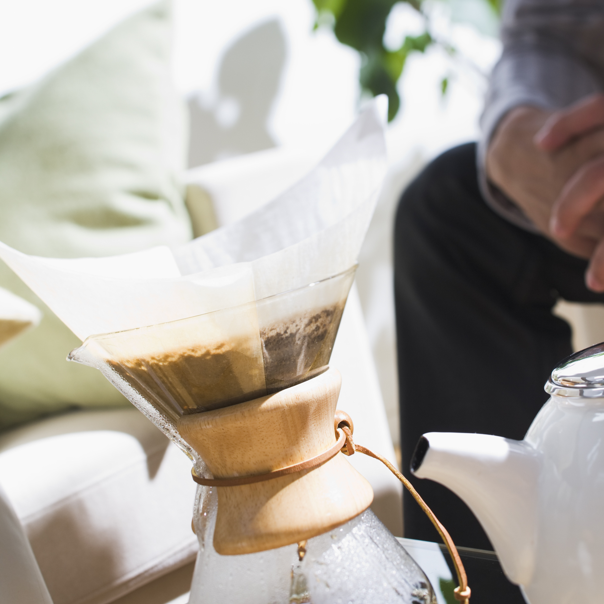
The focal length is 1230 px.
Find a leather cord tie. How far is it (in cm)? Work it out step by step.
Location: (351, 450)
Opposite edges: (192, 469), (466, 574)
Span in pixels = √((466 - 192)² + (574 - 469)²) = 293 px
Physical span ≈ 14.5 cm
Depth = focal length × physical span / span in pixels = 1230 × 14.5 / 293 = 60.9 cm
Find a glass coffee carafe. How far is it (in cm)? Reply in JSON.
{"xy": [281, 533], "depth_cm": 56.0}
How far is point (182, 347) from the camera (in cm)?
56.0
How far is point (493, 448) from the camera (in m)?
0.559
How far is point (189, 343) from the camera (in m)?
0.559
